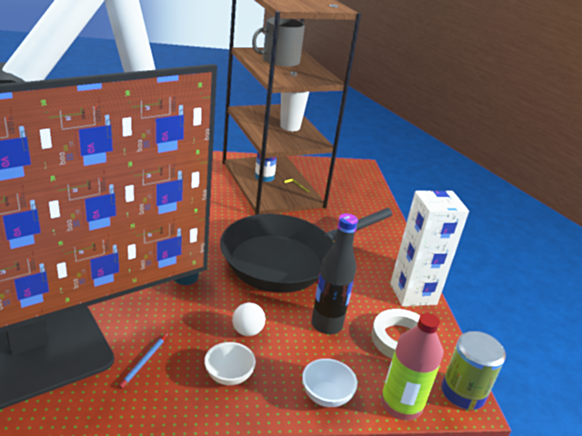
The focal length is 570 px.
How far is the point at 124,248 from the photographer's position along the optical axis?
90.8cm

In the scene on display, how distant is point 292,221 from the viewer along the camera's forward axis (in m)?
1.272

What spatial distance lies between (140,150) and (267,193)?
597 millimetres

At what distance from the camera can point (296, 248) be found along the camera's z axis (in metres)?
1.245

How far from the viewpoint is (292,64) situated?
51.27 inches

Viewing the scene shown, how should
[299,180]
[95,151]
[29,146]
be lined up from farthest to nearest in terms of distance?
[299,180], [95,151], [29,146]

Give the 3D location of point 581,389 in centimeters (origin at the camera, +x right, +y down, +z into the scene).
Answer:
(111.6, 65.8, 220.7)

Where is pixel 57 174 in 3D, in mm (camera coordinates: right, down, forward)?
(-317, -59, 781)

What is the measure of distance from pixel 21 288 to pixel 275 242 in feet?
1.808

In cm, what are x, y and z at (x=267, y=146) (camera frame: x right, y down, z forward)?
(-5.2, -16.0, 128.5)

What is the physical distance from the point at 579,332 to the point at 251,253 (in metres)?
1.893

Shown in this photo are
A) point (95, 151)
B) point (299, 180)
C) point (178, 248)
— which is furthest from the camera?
point (299, 180)

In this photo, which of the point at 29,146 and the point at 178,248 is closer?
the point at 29,146

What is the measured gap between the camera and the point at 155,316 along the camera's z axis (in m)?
1.025

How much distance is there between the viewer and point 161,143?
849 mm

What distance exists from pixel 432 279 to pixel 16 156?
74.9 centimetres

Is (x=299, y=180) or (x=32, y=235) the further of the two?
(x=299, y=180)

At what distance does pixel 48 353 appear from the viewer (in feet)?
2.996

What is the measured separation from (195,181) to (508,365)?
71.02 inches

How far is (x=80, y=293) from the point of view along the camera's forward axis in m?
0.904

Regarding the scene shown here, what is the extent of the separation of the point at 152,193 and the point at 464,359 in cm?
54.5

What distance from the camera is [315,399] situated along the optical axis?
0.877 metres

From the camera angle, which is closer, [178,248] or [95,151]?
[95,151]
